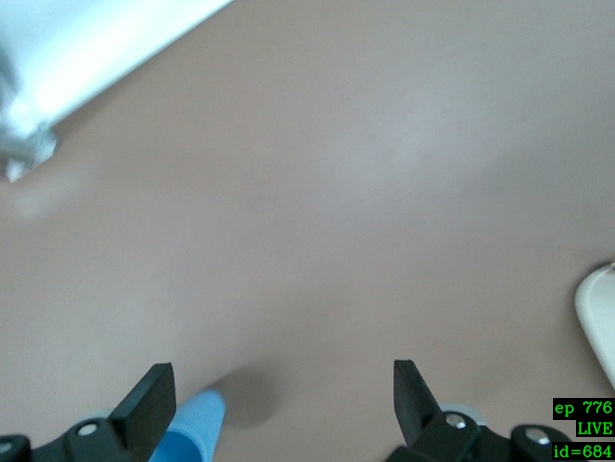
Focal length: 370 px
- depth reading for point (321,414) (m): 0.551
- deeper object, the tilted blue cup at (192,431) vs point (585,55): point (585,55)
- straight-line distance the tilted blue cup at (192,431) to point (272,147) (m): 0.382
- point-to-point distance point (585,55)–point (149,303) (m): 0.720
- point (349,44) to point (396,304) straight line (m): 0.376
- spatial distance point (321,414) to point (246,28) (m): 0.573
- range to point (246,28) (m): 0.529
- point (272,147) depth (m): 0.537
